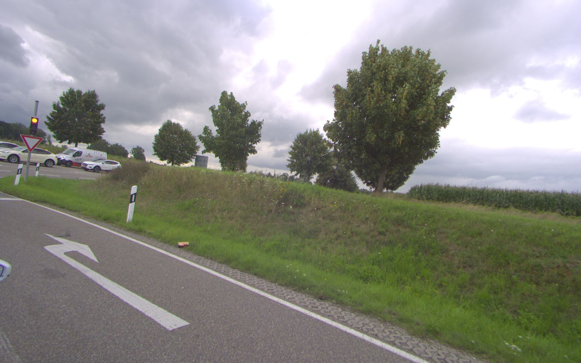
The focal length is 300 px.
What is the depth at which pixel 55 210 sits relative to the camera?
8.84 metres

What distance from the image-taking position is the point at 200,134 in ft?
67.1

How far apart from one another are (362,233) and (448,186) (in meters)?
24.2

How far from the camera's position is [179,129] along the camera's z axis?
61.1 metres

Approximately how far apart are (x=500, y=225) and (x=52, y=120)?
5528cm

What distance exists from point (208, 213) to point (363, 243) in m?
5.74

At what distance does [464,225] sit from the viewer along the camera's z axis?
6739 millimetres

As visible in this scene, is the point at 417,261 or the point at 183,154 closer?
the point at 417,261

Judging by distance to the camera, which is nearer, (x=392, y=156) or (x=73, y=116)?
(x=392, y=156)

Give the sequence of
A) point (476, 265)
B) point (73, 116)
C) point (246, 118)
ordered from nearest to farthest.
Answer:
point (476, 265) → point (246, 118) → point (73, 116)

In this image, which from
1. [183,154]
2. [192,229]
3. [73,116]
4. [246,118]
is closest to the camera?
[192,229]

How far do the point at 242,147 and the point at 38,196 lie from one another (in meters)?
11.7

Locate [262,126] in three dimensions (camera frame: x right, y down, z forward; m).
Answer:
(-2.22, -4.59, 22.52)

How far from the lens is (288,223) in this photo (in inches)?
341

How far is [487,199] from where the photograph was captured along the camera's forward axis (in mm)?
22377

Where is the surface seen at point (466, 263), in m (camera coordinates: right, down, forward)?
(3.44, 1.39, 5.89)

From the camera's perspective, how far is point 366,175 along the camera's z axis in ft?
123

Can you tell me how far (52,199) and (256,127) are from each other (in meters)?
14.1

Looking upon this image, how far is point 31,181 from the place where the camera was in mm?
14997

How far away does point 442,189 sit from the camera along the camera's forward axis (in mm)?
25112

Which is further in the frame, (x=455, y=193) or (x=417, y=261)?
(x=455, y=193)

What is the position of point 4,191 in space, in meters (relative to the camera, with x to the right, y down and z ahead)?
(-10.68, 0.07, 11.09)

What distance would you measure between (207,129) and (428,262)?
18696mm
